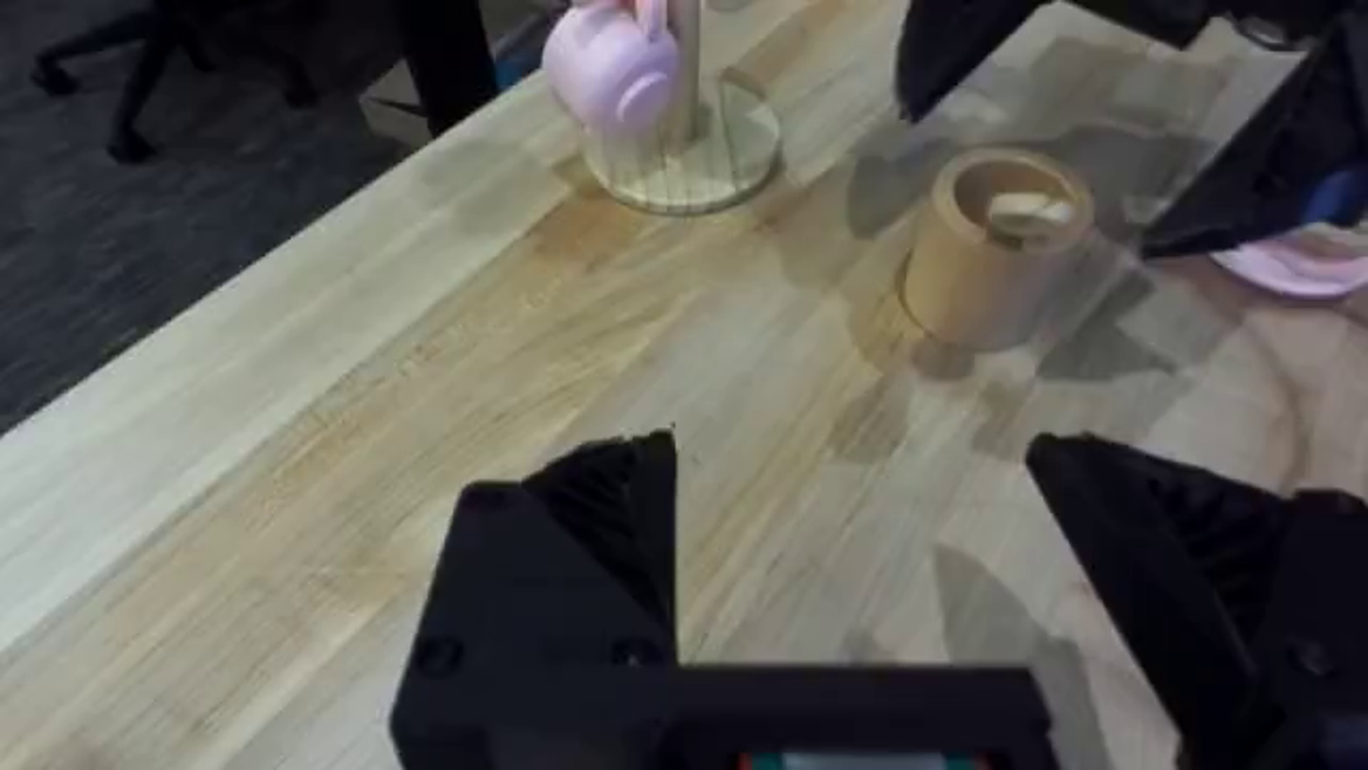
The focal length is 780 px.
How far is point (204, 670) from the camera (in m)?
0.258
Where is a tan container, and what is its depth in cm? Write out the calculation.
Location: (1022, 242)
Edge pixels: (940, 339), (1039, 154)
Apparent size = √((1039 - 940)² + (339 - 154)²) = 210 px
Physical size ≈ 8.0 cm
Distance = focal length × physical size / apparent size = 780 × 8.0 / 210 = 29.7 cm
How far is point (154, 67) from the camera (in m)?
1.789
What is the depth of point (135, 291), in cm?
153.7
